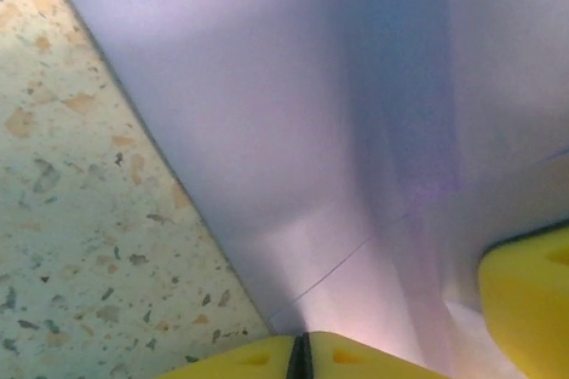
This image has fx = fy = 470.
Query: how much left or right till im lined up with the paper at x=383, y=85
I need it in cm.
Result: Taken left-right from the claw, the paper at x=383, y=85 is located 1.6 centimetres right.
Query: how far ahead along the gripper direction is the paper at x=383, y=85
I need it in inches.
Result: Counting only the direction the gripper points, the paper at x=383, y=85 is ahead of the jaw tips by 1.0 inches.
